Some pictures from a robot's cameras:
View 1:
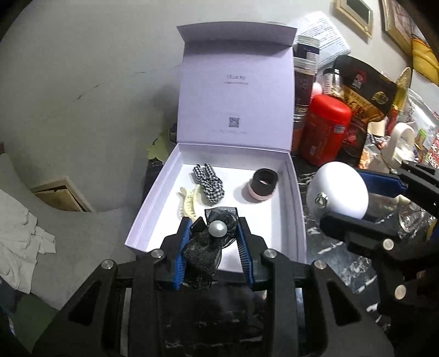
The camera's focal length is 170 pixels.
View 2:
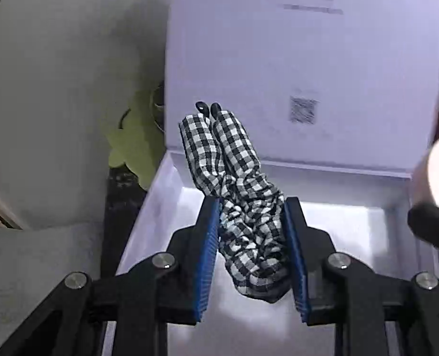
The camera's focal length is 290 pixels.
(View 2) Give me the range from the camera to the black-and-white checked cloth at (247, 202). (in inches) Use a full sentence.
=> Along the camera's viewing axis, the black-and-white checked cloth at (247, 202) is 4.8 inches out.
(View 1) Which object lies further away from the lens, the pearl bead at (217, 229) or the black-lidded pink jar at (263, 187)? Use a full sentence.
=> Between the pearl bead at (217, 229) and the black-lidded pink jar at (263, 187), the object deeper in the scene is the black-lidded pink jar.
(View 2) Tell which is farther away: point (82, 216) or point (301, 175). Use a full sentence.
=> Of the pair point (82, 216) and point (301, 175), the one farther out is point (82, 216).
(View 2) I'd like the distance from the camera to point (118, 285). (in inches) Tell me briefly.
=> Point (118, 285) has a depth from the camera of 3.1 inches.
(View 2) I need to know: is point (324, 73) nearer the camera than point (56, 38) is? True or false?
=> true
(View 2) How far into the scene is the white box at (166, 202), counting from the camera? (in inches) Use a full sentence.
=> The white box at (166, 202) lies at roughly 10.2 inches from the camera.
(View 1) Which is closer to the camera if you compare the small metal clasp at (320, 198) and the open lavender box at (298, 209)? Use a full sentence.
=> For the small metal clasp at (320, 198) versus the open lavender box at (298, 209), closer to the camera is the small metal clasp.
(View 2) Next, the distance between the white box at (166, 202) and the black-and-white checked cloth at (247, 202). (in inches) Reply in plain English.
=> Straight-line distance, the white box at (166, 202) to the black-and-white checked cloth at (247, 202): 5.9 inches.
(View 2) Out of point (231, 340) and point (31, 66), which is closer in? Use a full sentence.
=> Between point (31, 66) and point (231, 340), the nearer to the camera turns out to be point (231, 340).
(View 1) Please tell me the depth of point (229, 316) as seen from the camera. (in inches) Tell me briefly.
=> Looking through the camera, point (229, 316) is about 6.3 inches away.
